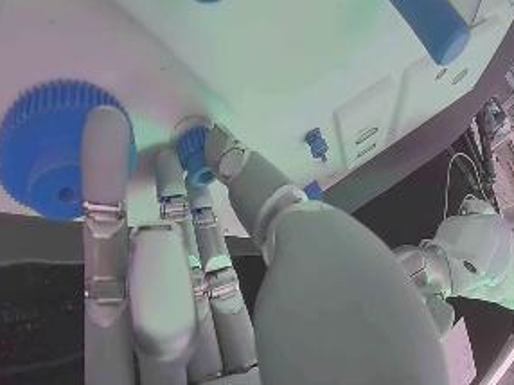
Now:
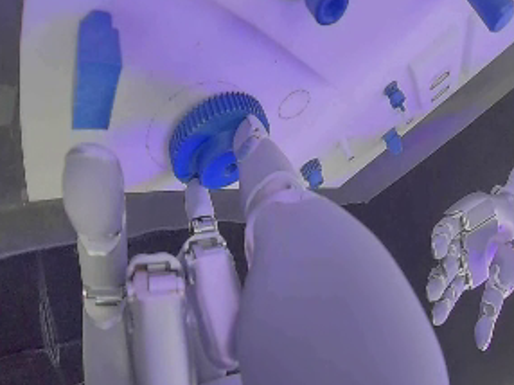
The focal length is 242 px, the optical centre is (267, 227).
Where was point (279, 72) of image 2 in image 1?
[165, 86]
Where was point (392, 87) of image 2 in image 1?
[314, 134]
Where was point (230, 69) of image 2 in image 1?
[97, 68]
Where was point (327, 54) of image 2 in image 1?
[226, 69]
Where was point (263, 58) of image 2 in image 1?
[141, 61]
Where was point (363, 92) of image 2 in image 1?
[280, 133]
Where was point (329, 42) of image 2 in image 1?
[228, 50]
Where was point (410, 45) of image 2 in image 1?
[338, 87]
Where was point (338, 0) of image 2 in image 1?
out of view
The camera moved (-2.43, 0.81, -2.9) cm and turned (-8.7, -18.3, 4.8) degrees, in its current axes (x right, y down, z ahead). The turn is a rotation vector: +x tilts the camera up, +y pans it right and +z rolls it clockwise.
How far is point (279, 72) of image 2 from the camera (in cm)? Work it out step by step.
Match in image 1: (165, 86)
Lens distortion: too large to triangulate
Depth ≈ 12.0 cm
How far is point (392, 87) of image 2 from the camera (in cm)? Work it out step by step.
Match in image 1: (314, 134)
Lens distortion: too large to triangulate
Depth ≈ 17.8 cm
